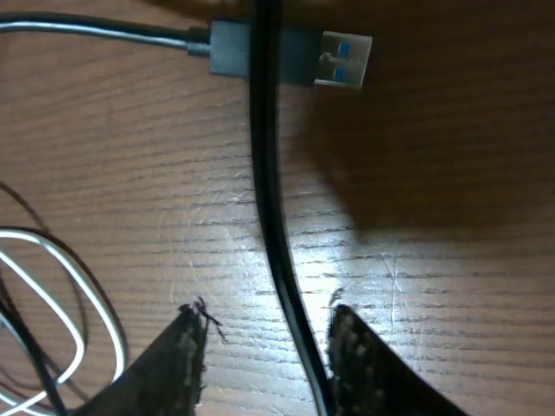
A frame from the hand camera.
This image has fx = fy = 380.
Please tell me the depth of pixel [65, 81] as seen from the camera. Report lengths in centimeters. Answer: Around 11.8 cm.
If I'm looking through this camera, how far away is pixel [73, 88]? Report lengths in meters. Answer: The depth is 0.118 m.
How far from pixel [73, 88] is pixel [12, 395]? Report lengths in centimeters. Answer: approx 16.3 cm
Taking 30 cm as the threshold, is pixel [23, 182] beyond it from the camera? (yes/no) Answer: no
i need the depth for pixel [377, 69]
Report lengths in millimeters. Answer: 98 mm or so.
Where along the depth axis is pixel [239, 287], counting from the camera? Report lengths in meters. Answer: Looks like 0.130 m.
